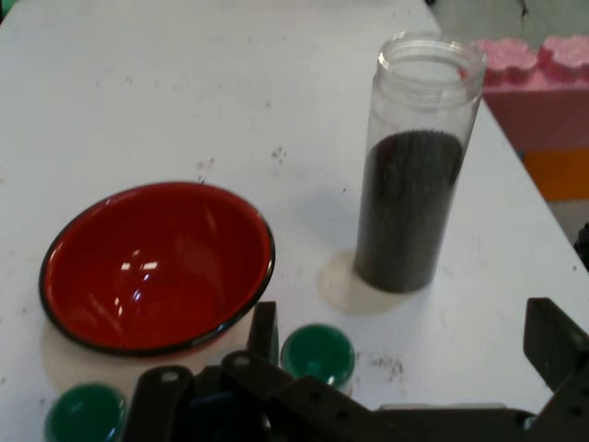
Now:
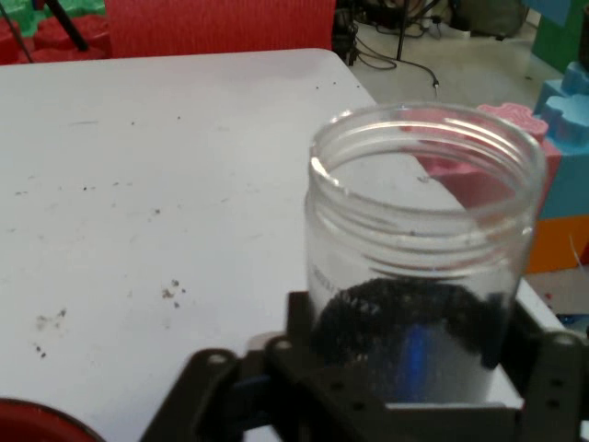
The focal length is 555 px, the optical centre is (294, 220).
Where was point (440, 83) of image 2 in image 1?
[529, 12]
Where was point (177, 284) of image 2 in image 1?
[281, 149]
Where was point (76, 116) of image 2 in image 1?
[209, 33]
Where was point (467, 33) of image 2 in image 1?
out of view
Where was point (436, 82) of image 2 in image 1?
[526, 11]
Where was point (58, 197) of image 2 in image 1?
[202, 90]
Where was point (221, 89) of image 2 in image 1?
[316, 15]
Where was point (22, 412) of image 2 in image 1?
[209, 190]
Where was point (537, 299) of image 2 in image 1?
[524, 176]
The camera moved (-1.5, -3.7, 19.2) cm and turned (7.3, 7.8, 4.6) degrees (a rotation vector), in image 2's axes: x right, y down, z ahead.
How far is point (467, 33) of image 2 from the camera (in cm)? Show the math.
In image 1: out of view, so can't triangulate
Depth ≈ 242.1 cm
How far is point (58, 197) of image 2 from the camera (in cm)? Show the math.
In image 1: (202, 90)
Lens distortion: small
Without the rotation = (202, 90) rotated by (-7.3, -7.8, -4.6) degrees = (117, 171)
Disparity in x = 117 - 58 = 59 px
Pixels from centre = 117 - 294 = -177 px
Depth = (focal length * move right - pixels from centre * move ahead) / disparity = (555 * (-1.5) - (-177) * 19.2) / 59 = (-832.5 - (-3398.4)) / 59 = 2565.9 / 59 = 43.5 cm
